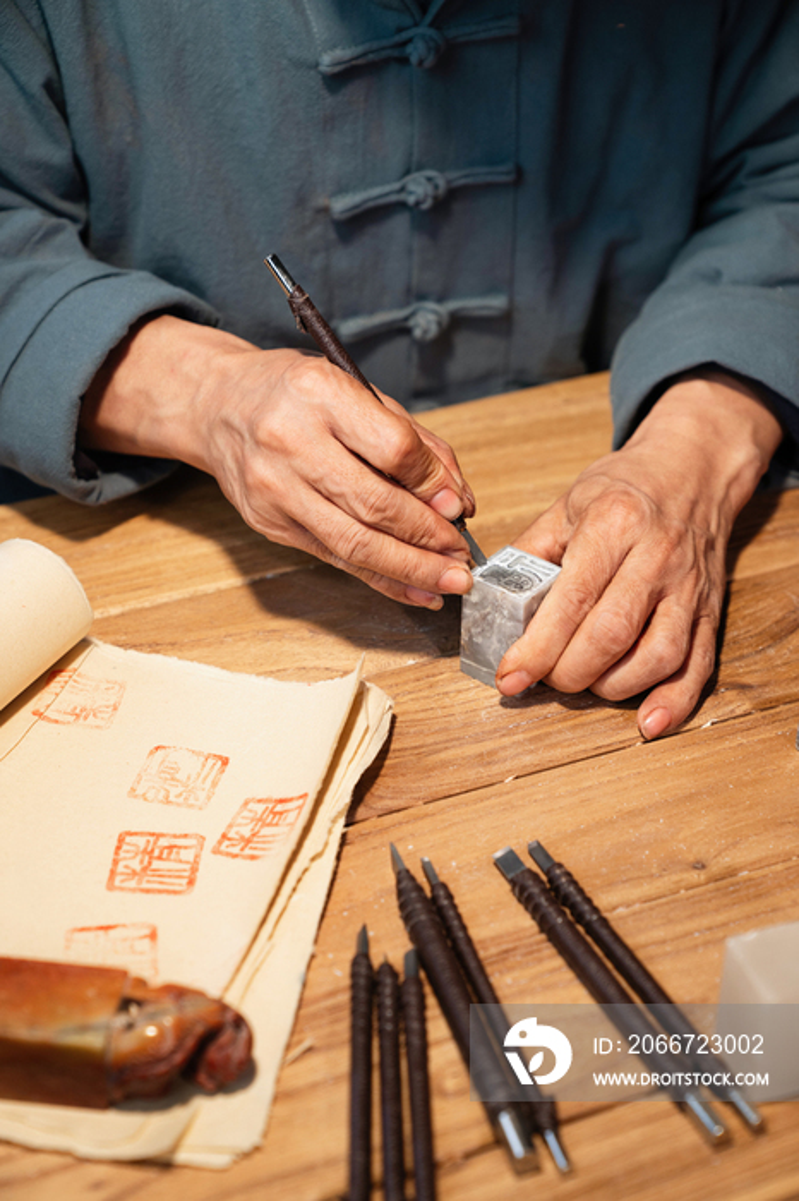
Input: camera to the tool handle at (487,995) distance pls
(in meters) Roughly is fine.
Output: 0.36 meters
